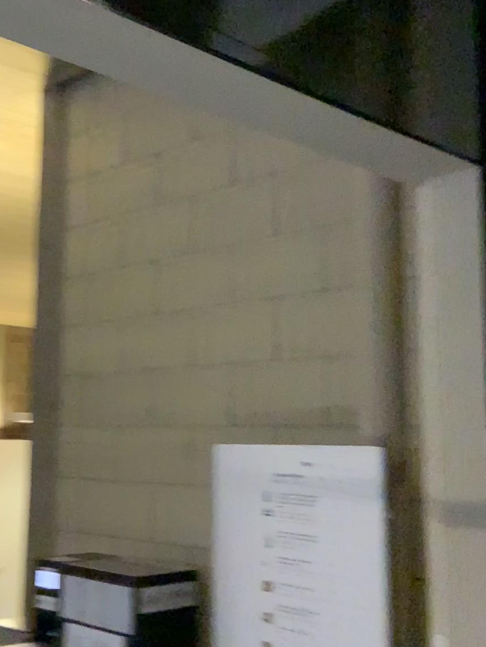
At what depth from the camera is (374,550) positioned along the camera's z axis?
157 inches

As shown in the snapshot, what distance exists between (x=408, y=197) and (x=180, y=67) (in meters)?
1.96

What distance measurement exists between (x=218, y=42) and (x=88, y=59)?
1.18ft

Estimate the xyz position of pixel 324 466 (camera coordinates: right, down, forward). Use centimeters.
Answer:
(39, 69, 432)

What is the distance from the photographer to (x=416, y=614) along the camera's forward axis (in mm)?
3969

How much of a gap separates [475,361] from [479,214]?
1.85 ft

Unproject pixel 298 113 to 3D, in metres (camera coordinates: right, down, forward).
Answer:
(0.17, -0.65, 2.77)

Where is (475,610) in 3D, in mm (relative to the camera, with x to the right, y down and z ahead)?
(846, 1045, 3303)

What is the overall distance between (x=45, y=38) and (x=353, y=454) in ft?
8.33

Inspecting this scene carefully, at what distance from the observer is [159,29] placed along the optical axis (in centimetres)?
223

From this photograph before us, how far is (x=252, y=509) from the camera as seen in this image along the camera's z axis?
15.7 feet

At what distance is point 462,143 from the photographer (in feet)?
11.5

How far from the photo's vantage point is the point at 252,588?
15.5 feet

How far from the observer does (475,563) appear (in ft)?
10.9

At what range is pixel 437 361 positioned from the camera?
3545 millimetres

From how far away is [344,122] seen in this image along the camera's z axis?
2857 mm
